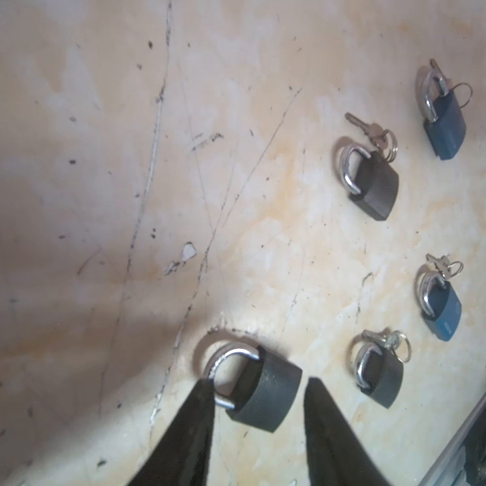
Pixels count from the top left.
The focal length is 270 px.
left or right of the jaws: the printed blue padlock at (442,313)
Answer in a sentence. In this image, the printed blue padlock at (442,313) sits on the gripper's right.
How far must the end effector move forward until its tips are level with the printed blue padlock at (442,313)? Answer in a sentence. The forward distance from the fingertips along the tool axis to the printed blue padlock at (442,313) is 110 mm.
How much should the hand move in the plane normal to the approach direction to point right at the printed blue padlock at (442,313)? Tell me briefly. It's 151 mm to the right and 61 mm down.
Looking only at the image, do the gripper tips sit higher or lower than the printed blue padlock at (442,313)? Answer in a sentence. In the image, the gripper tips appear lower than the printed blue padlock at (442,313).
